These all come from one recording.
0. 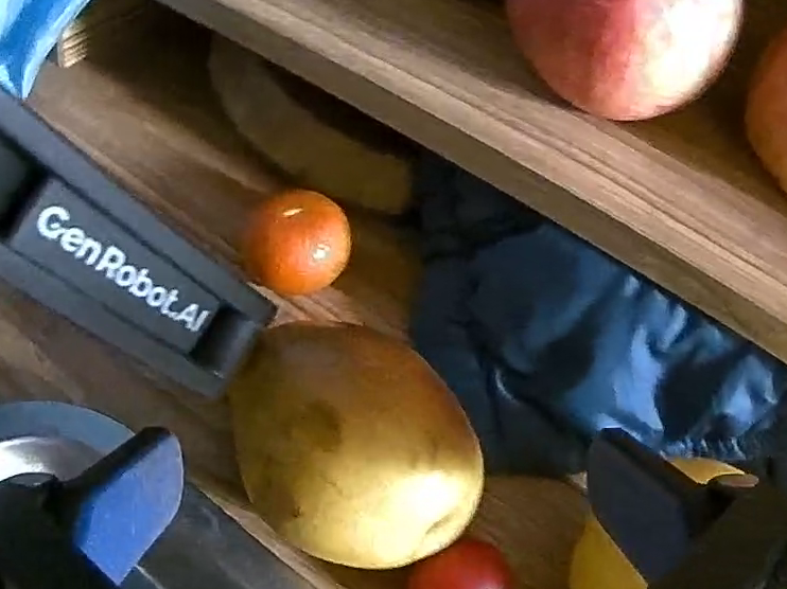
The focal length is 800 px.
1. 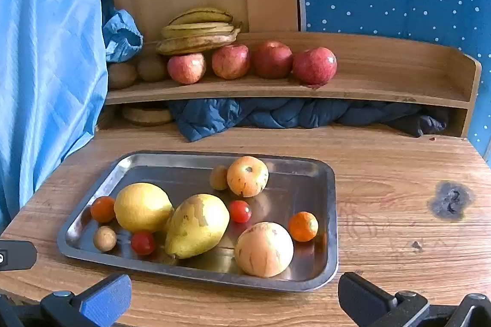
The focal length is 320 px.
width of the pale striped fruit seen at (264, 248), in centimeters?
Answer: Close to 5.2 centimetres.
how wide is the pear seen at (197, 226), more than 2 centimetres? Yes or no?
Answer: Yes.
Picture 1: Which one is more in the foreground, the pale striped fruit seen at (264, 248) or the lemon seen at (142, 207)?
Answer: The pale striped fruit is in front.
